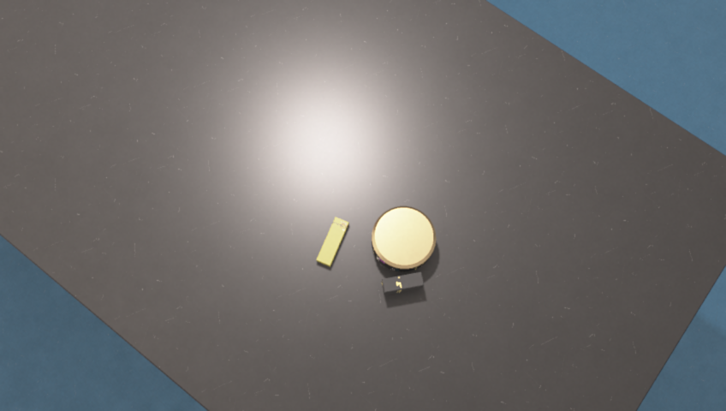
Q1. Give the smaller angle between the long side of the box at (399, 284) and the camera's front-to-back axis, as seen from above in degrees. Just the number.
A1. 78

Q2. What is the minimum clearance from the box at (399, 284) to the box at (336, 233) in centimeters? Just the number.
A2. 7.1

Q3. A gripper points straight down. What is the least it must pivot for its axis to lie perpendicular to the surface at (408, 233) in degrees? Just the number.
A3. 0

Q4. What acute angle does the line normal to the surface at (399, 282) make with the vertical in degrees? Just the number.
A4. 0

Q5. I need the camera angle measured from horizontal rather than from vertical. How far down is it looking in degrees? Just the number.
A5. 74

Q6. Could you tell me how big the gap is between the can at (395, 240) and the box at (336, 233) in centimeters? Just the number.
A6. 3.5

